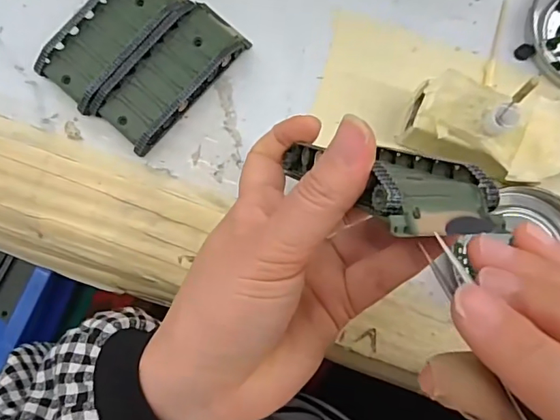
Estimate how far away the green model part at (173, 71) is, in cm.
29.6
